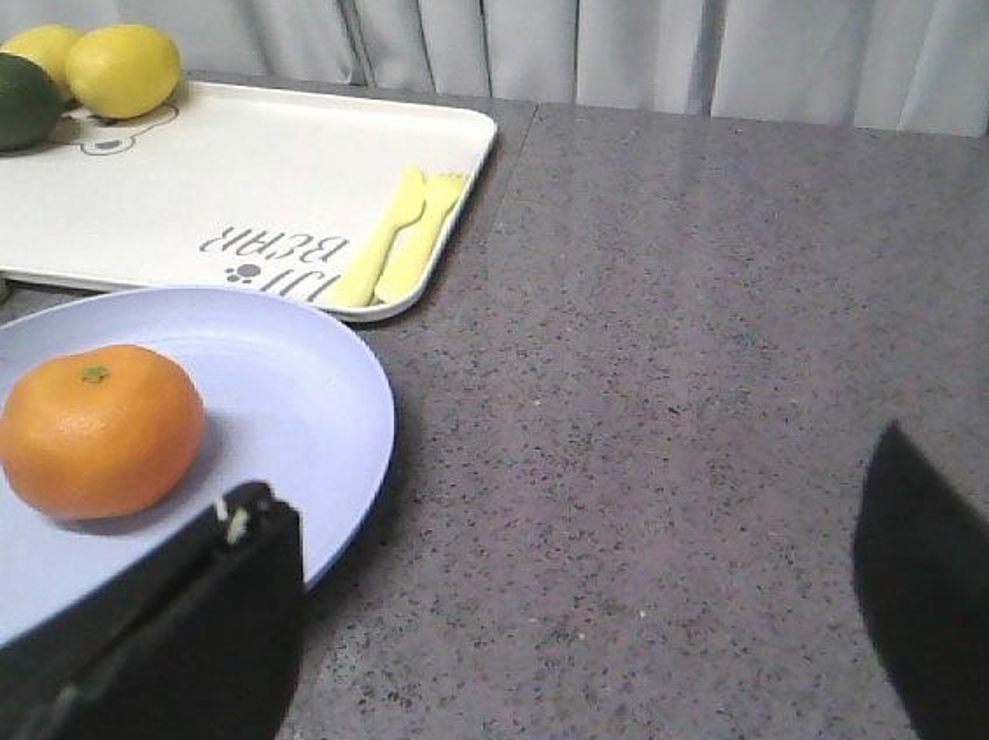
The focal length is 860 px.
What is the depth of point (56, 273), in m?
0.477
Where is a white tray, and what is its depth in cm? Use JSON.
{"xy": [251, 188], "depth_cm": 58.1}
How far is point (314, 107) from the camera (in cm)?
67.8
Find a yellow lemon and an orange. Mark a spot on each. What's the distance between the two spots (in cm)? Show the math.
Yellow lemon: at (123, 67), depth ≈ 62.2 cm
Orange: at (102, 425), depth ≈ 32.7 cm
Gap across the image ≈ 25.5 cm
Depth gap = 62.2 − 32.7 = 29.5 cm
Distance = √(gap across the image² + depth gap²) = √(25.5² + 29.5²) = 39.0 cm
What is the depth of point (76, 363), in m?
0.348
